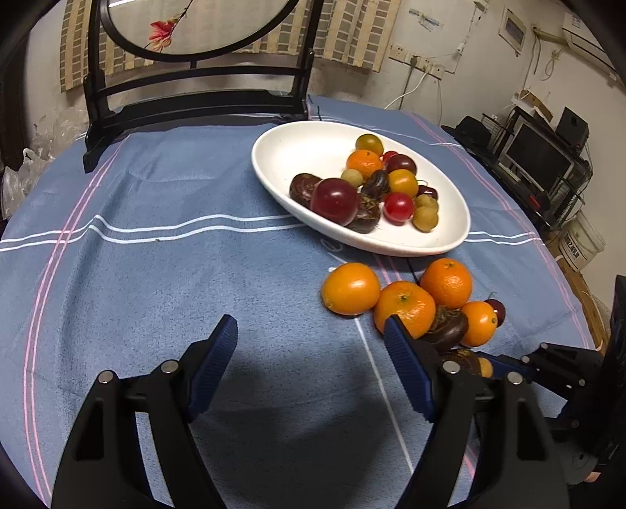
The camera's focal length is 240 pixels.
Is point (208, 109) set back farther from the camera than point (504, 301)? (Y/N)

Y.

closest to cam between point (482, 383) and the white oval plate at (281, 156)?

Point (482, 383).

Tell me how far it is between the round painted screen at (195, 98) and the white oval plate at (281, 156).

0.189m.

